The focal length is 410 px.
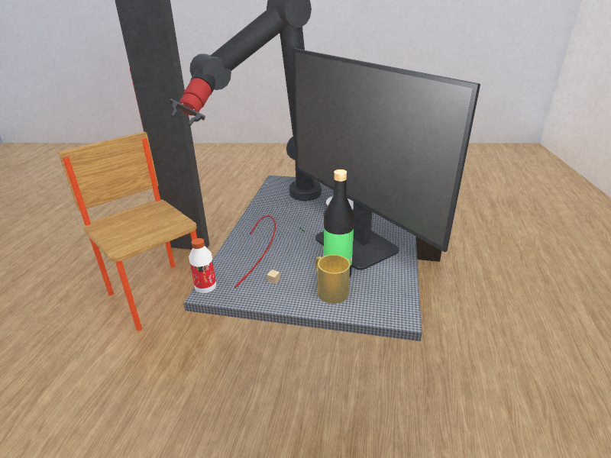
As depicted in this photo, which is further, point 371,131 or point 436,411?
point 436,411

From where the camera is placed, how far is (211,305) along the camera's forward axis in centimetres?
102.3

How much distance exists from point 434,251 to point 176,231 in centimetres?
151.6

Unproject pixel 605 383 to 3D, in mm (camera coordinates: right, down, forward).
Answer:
(1296, 669, 1778)

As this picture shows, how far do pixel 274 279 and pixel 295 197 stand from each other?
0.490 m

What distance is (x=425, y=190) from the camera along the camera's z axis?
94.9 centimetres

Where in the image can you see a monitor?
(384, 144)

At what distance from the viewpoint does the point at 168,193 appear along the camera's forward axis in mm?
2510

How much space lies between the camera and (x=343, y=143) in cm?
114.0

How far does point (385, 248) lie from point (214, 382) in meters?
1.069

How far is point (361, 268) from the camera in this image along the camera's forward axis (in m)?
1.135

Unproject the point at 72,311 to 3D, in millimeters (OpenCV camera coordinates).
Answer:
(-1252, 446, 2214)

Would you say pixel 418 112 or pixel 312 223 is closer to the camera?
pixel 418 112

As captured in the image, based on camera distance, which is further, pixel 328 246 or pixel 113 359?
pixel 113 359

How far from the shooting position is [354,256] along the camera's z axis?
1180 millimetres

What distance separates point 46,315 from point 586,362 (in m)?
2.681

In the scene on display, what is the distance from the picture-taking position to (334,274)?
97.6 centimetres

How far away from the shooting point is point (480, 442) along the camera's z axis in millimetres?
1562

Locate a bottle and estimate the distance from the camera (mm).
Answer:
[339, 221], 998 mm
